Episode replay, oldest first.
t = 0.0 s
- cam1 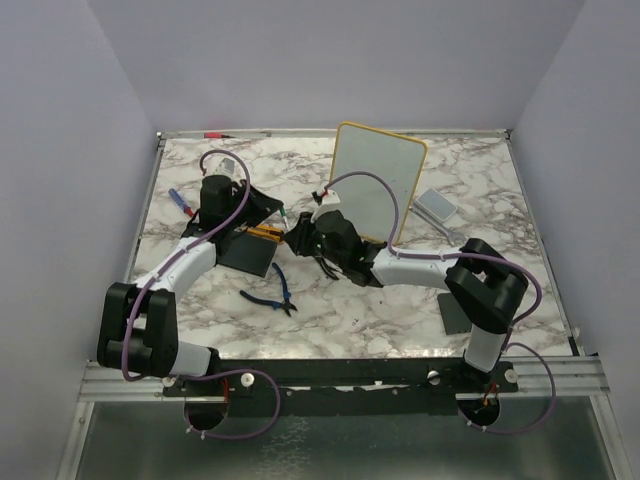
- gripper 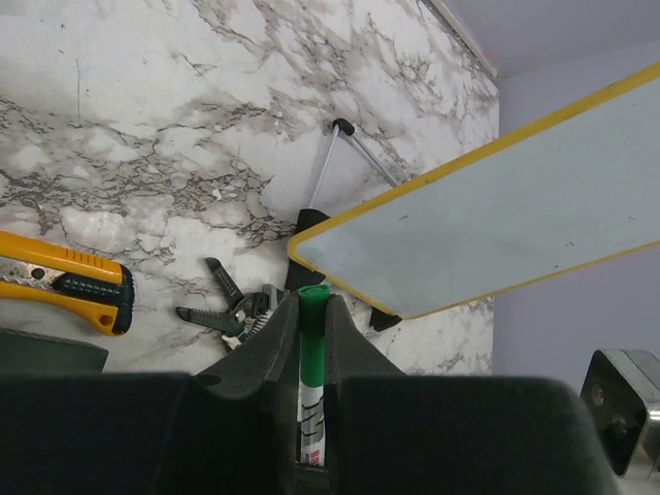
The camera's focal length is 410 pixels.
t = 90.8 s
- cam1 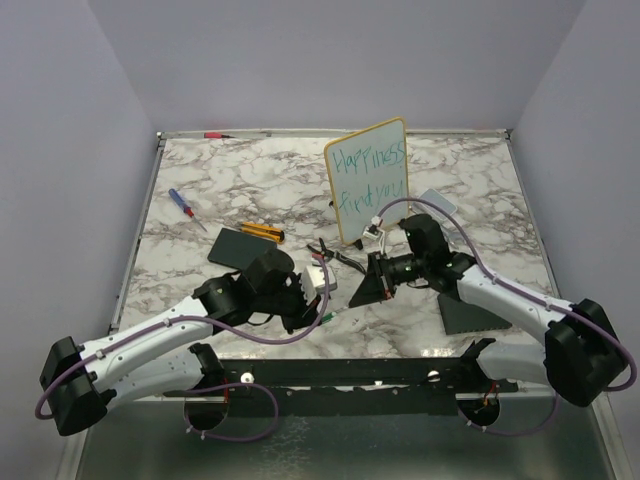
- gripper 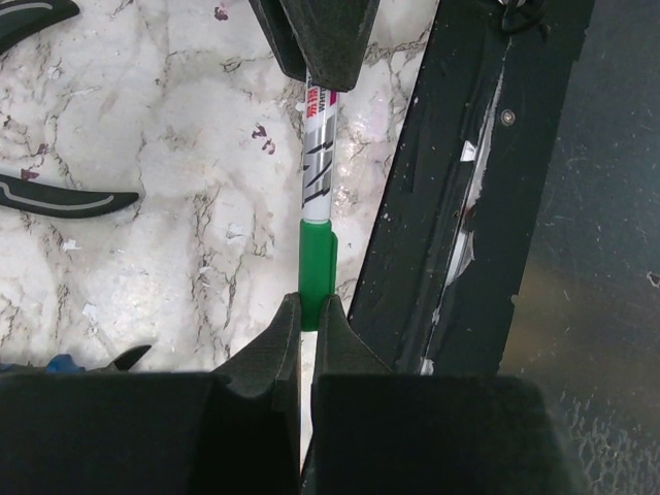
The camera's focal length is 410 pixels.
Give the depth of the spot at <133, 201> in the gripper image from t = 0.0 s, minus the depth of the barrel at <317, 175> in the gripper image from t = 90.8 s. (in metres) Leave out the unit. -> 0.117
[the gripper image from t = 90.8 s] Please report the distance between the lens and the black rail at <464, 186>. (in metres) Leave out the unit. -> 0.301
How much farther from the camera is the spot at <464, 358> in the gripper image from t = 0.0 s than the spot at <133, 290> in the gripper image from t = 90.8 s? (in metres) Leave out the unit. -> 0.429
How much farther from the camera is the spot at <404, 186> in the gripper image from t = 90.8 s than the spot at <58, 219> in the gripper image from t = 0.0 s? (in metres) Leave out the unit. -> 0.077
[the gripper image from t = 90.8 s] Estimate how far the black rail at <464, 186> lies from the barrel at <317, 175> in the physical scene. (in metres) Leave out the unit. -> 0.205
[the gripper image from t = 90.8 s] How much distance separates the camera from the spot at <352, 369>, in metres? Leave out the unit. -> 0.081
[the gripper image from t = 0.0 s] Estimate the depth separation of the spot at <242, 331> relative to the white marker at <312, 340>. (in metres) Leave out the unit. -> 0.169
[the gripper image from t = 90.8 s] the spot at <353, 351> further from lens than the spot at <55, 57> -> No.
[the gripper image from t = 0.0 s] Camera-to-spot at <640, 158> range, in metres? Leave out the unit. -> 0.249
